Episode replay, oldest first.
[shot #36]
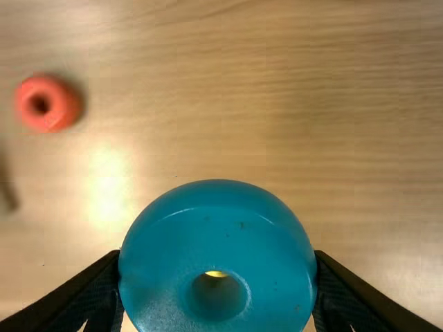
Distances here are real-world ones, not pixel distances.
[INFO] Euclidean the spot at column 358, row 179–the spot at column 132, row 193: 195 mm
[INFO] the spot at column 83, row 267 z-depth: 254 mm
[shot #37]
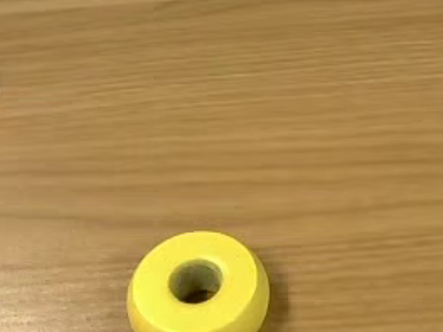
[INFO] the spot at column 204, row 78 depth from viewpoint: 341 mm
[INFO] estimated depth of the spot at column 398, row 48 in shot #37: 344 mm
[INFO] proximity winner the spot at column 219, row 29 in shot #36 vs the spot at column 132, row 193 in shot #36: the spot at column 219, row 29 in shot #36
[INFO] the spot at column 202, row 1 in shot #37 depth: 394 mm
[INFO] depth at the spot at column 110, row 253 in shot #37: 267 mm
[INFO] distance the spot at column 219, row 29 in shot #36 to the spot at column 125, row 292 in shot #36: 190 mm
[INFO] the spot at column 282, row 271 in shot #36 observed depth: 78 mm
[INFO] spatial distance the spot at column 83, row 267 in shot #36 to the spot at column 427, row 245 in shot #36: 316 mm
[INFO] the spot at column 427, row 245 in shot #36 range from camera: 238 mm
